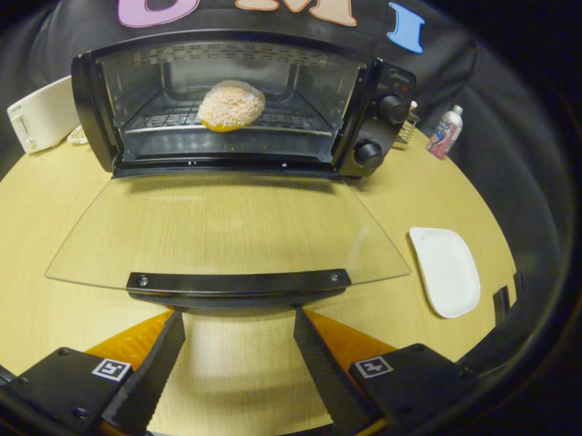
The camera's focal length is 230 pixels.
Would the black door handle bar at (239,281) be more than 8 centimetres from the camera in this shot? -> Yes
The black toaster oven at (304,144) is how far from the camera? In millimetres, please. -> It's roughly 279 millimetres from the lens.
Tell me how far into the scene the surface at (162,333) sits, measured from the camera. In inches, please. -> About 3.6 inches from the camera.
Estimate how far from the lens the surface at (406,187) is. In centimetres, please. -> I'd say 33.8 centimetres.
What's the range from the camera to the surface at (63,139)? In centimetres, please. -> The surface at (63,139) sits about 25.3 centimetres away.
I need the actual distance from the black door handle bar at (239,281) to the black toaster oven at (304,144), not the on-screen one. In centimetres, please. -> I'd say 21.5 centimetres.
